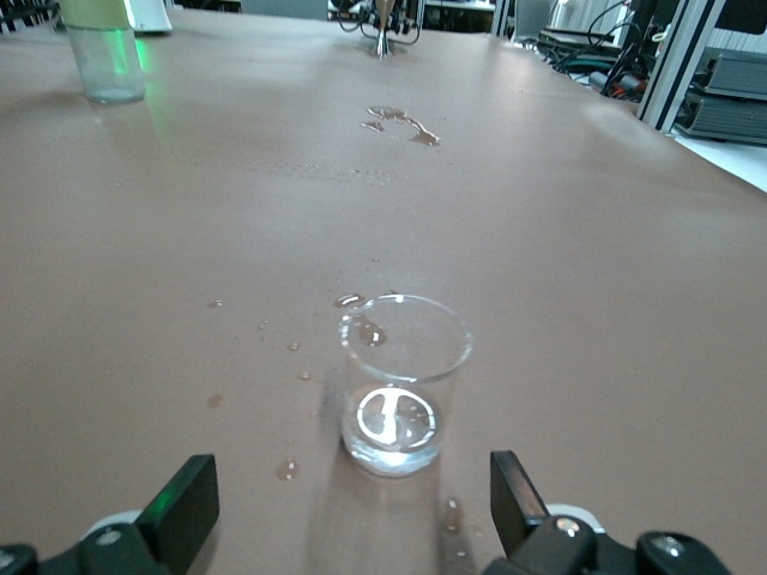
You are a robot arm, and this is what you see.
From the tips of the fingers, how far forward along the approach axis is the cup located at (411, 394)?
The cup located at (411, 394) is 0.051 m ahead.
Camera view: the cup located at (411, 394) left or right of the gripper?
Right, no doubt.
